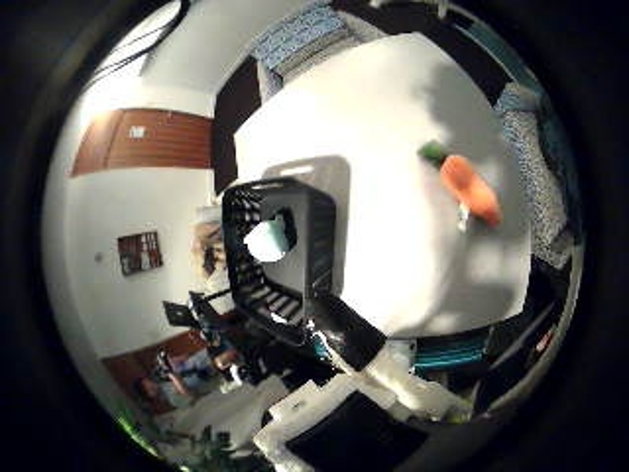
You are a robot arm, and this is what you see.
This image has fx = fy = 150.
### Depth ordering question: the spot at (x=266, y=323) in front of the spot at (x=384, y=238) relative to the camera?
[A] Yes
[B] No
[B]

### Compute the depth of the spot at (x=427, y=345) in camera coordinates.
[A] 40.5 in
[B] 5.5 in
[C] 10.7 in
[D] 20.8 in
[C]

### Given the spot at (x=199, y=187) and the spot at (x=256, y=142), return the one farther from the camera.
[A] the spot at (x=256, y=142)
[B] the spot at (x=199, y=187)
[B]

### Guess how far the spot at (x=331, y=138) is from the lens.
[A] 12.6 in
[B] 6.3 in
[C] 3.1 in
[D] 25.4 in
[A]

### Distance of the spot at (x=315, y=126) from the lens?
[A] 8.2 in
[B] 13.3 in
[B]

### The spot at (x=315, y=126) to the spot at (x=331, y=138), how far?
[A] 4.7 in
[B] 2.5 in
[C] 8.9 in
[B]

